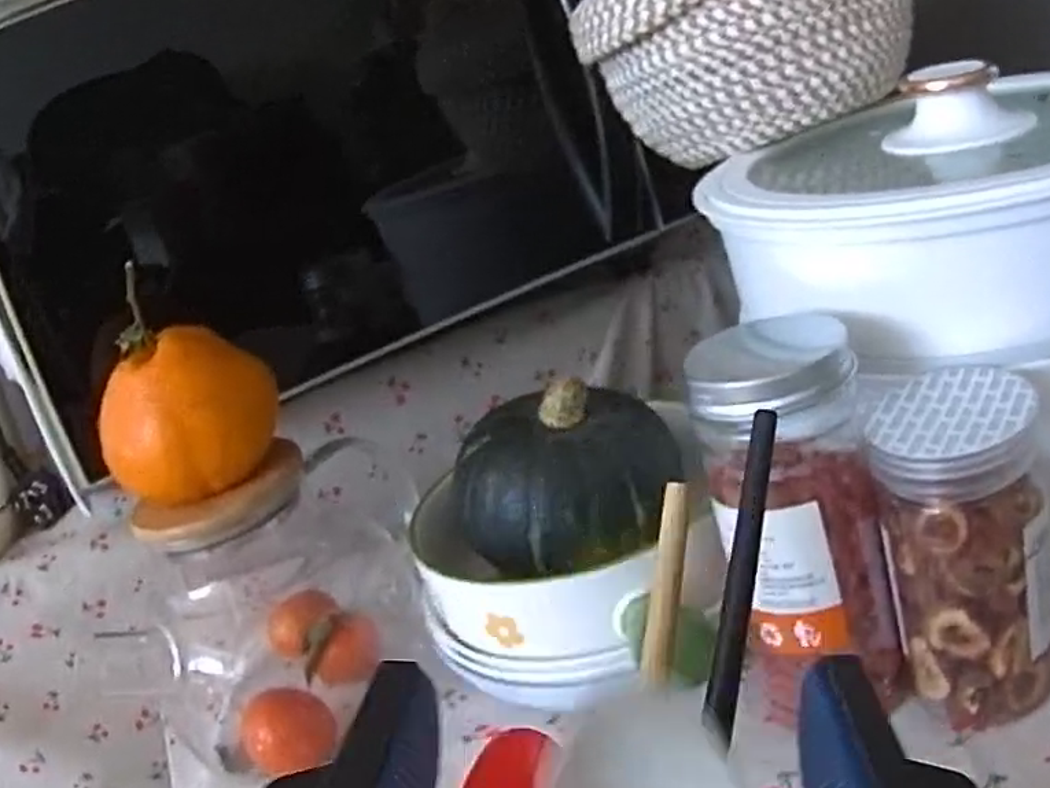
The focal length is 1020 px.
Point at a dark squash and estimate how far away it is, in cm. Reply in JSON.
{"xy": [560, 478], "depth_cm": 41.4}
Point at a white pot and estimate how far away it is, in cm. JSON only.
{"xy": [1041, 224], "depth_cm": 31.7}
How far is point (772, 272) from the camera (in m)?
0.385
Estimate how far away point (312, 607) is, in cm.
47.6
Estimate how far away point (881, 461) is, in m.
0.321
